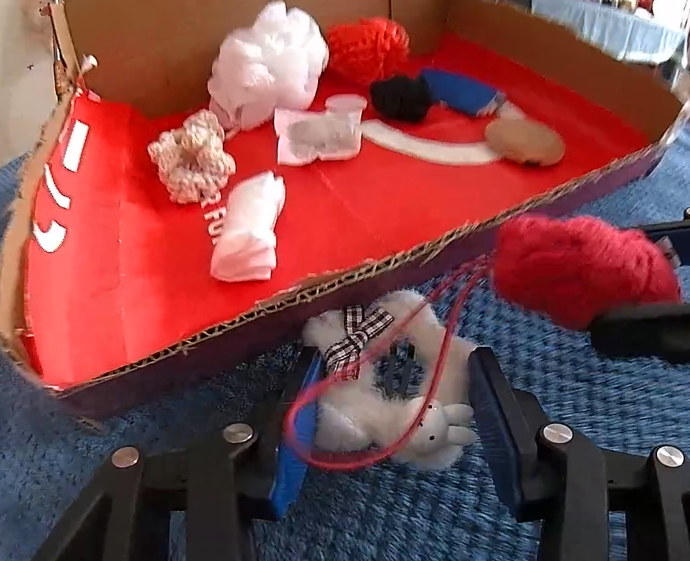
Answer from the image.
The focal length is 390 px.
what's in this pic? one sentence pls A gripper is at a white plush bunny on a blue textured surface, next to a shallow red-lined cardboard box holding assorted small soft items, while a red yarn bundle is held up at the right.
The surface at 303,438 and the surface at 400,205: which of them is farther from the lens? The surface at 400,205
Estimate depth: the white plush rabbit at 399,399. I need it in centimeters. 11.0 cm
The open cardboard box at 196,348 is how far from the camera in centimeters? 10.8 cm
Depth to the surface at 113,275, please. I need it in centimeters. 15.3 cm
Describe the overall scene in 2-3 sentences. A shallow cardboard box with a red interior sits on a blue woven surface and holds a white mesh puff, a red yarn bundle, a beige crocheted piece, a black scrunched item and a few other small things. In front of it, dark gripper fingers are on either side of a white plush bunny with a checked bow. On the right, a pinkish-red yarn bundle with a trailing loop is held by a dark tool.
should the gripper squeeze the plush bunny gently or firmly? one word Gently
